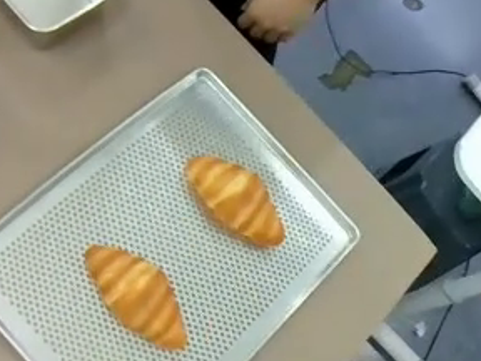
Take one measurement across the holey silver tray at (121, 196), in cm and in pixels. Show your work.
Physical span ≈ 30.8 cm
Opposite edges: (71, 164), (250, 357)
Span in pixels = √((250 − 71)² + (357 − 164)²) = 263 px
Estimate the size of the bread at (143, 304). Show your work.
Physical span ≈ 12.3 cm
Opposite edges: (113, 247), (166, 348)
Span in pixels = √((166 − 113)² + (348 − 247)²) = 114 px
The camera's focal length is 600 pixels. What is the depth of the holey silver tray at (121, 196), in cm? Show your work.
Distance from the camera = focal length × physical span ÷ span in pixels = 600 × 30.8 ÷ 263 = 70.3 cm
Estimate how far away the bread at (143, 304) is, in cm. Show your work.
Distance from the camera = focal length × physical span ÷ span in pixels = 600 × 12.3 ÷ 114 = 64.7 cm
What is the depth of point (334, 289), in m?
0.758
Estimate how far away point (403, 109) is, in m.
2.036
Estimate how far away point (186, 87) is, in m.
0.751
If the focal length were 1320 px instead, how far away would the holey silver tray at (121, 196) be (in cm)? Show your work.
Distance from the camera = focal length × physical span ÷ span in pixels = 1320 × 30.8 ÷ 263 = 154.6 cm
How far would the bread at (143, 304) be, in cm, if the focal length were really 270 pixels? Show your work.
Distance from the camera = focal length × physical span ÷ span in pixels = 270 × 12.3 ÷ 114 = 29.1 cm
